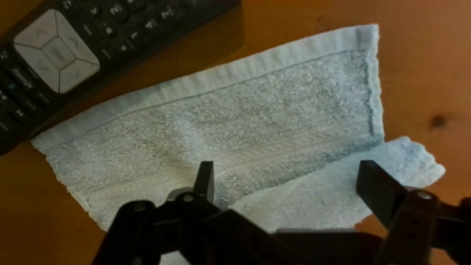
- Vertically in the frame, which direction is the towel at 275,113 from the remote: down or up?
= down
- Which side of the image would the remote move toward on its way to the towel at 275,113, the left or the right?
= right
